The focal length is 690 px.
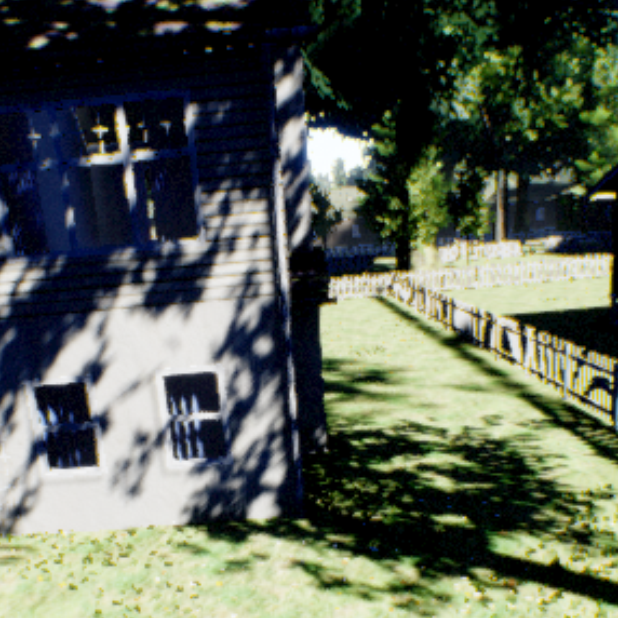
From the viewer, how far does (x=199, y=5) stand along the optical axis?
33.2 feet

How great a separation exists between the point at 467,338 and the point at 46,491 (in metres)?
17.6

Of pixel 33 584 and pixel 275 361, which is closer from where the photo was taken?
pixel 33 584

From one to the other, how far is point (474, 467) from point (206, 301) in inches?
229

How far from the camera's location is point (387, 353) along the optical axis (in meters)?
23.9

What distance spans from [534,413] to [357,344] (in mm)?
10932

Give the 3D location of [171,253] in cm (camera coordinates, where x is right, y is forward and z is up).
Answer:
(-201, 1017, 73)

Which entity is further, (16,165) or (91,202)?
(91,202)

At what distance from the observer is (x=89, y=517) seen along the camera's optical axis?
1052 centimetres

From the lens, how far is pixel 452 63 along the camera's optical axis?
41271 mm

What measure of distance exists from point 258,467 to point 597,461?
617 centimetres

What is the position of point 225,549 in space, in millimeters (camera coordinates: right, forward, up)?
(-1223, 9623, -3547)

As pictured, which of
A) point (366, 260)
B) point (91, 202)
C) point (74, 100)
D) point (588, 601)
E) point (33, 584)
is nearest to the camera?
point (588, 601)

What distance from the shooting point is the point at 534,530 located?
9.76 metres

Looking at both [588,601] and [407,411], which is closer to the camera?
[588,601]

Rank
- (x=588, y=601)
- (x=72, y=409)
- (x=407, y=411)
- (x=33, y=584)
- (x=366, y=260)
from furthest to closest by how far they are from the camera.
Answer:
1. (x=366, y=260)
2. (x=407, y=411)
3. (x=72, y=409)
4. (x=33, y=584)
5. (x=588, y=601)

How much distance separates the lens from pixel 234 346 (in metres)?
10.4

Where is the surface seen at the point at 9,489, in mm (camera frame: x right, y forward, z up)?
(-4787, 10385, -2884)

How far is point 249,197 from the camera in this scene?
400 inches

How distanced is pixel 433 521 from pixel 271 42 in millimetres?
7015

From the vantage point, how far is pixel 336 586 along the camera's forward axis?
842cm

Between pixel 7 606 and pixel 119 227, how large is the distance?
13157 mm

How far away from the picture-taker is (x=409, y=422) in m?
15.5
